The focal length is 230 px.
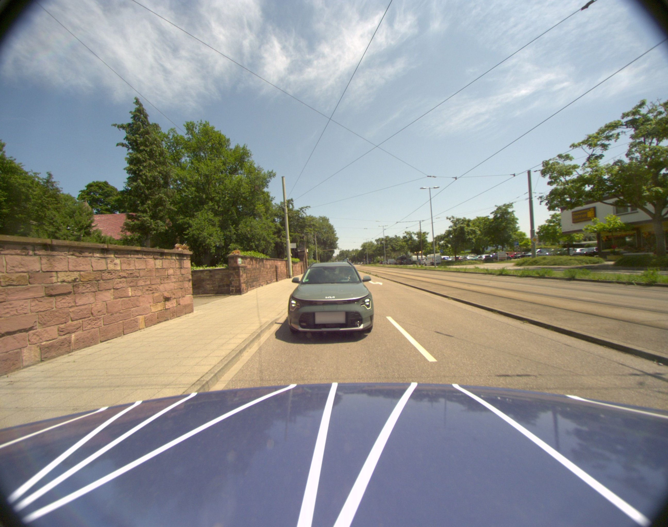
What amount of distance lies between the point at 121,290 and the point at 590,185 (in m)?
26.5

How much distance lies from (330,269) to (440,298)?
5959 millimetres

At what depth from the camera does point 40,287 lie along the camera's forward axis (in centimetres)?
371

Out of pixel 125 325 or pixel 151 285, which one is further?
pixel 151 285

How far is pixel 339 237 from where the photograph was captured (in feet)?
251

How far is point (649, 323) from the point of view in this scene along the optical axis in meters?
4.99

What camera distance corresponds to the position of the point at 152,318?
19.4ft

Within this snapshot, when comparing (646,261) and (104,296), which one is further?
(646,261)

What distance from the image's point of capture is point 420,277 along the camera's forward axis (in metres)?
19.8

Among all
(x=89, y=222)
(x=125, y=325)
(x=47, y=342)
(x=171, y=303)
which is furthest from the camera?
(x=89, y=222)

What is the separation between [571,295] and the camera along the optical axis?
8.51 metres

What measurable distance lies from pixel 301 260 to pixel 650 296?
3378 centimetres

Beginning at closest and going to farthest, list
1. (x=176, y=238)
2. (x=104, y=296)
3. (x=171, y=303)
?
(x=104, y=296) → (x=171, y=303) → (x=176, y=238)

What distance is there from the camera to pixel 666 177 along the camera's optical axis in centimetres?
1612

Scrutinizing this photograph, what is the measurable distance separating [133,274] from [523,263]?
3311 centimetres

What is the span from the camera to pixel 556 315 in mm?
6107

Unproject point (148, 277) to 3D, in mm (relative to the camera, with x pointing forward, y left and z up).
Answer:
(5874, 4673, -295)

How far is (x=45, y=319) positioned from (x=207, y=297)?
346 inches

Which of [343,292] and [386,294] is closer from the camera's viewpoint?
[343,292]

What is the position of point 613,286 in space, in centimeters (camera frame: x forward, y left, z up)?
(943, -1119, -82)

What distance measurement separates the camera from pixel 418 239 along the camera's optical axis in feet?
206

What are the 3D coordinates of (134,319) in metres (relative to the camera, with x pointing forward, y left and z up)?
(5.37, 4.60, -1.22)

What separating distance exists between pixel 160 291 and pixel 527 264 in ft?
105
